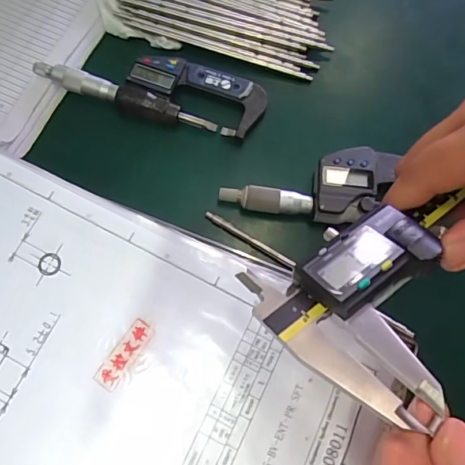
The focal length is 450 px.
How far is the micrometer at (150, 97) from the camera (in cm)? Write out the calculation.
Edges: (33, 64), (266, 109)
Actual size ≈ 18.9 cm
Size in pixels = √((266 - 33)² + (109 - 64)²) = 237 px
Distance = focal length × actual size / size in pixels = 450 × 18.9 / 237 = 35.9 cm
